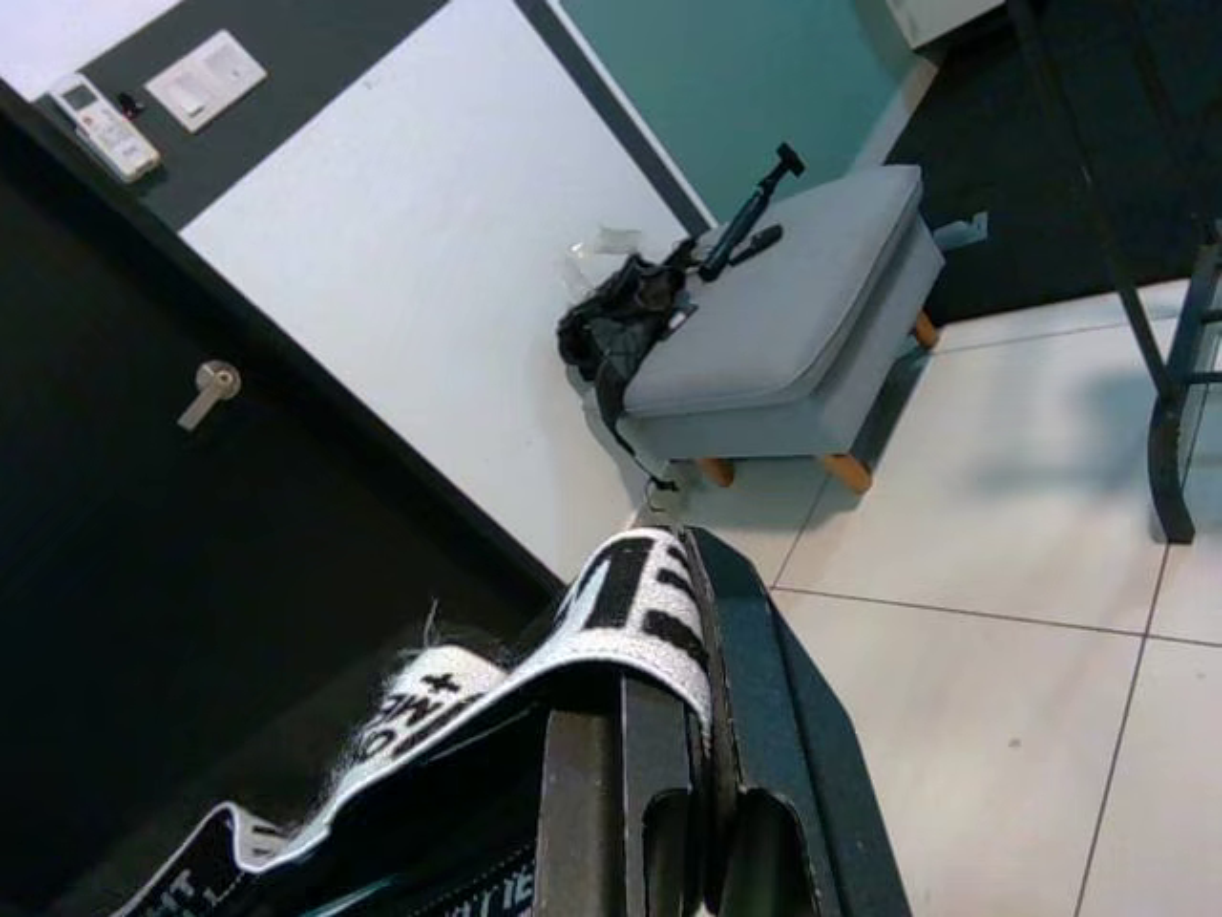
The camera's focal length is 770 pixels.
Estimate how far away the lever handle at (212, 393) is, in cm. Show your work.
Physical span ≈ 9.6 cm
Edges: (202, 420), (226, 362)
Span in pixels = √((226 − 202)² + (420 − 362)²) = 63 px
Depth = focal length × physical span / span in pixels = 770 × 9.6 / 63 = 117.3 cm
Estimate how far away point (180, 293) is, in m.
1.14
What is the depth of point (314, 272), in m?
1.15
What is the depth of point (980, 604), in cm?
97.7
